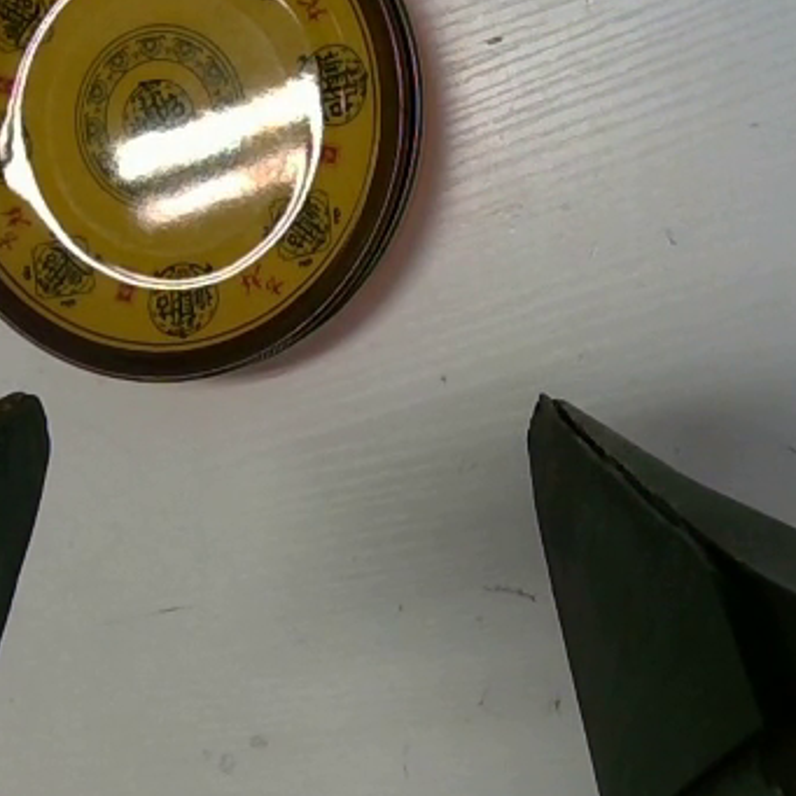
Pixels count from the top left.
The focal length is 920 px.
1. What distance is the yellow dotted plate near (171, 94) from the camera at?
Approx. 27.3 cm
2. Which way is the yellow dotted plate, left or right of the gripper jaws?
Left
